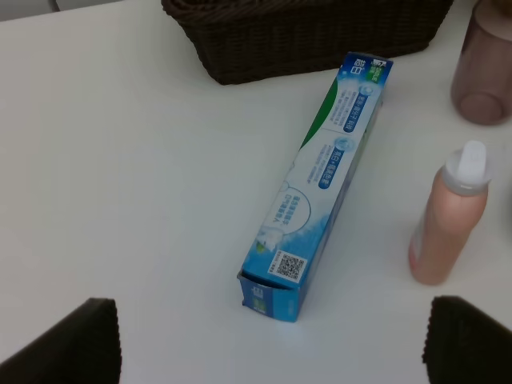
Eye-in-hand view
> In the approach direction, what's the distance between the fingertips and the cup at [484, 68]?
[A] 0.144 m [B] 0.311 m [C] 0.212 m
B
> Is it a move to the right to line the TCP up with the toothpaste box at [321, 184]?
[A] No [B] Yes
B
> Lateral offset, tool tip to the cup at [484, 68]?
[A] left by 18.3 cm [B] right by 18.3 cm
B
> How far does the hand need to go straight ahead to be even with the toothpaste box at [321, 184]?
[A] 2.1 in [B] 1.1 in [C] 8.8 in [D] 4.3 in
C
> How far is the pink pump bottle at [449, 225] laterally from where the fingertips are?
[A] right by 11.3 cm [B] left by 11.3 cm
A
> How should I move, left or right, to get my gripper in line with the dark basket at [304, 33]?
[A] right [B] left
A
